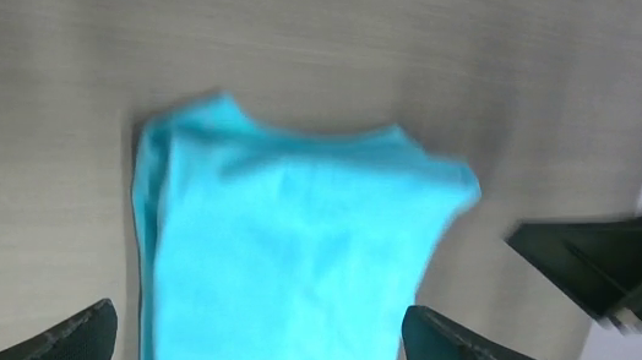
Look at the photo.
Q: Forward distance along the gripper's axis, fingertips to the shirt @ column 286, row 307?
[A] 217 mm
[B] 105 mm
[C] 51 mm
[D] 24 mm
A: [B]
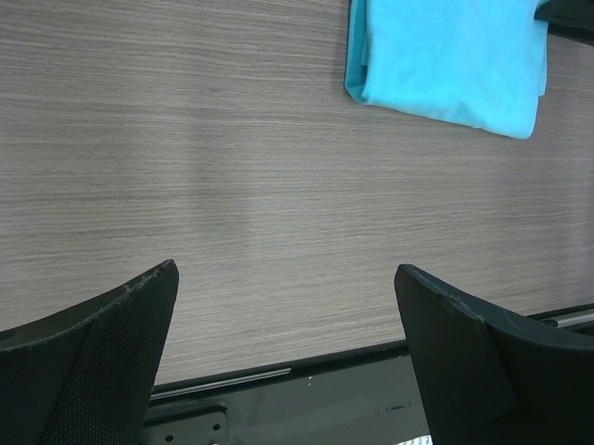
Q: Forward distance along the gripper's axis, fingertips to the black base rail @ column 278, row 399?
A: 13 mm
